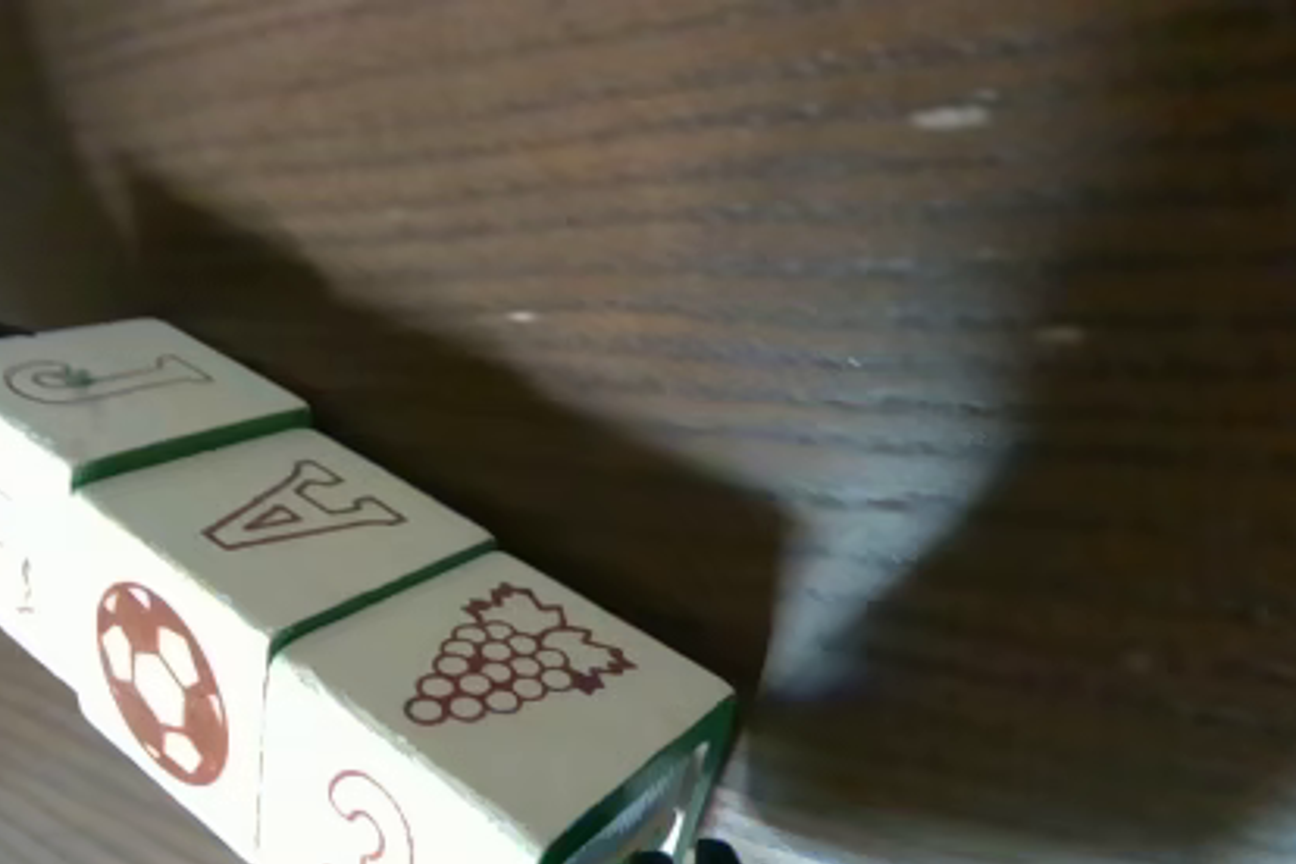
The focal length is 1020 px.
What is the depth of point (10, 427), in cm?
10.1
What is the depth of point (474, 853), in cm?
7.9
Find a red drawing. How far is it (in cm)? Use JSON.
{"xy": [154, 662], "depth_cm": 9.7}
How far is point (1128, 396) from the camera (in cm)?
7.4
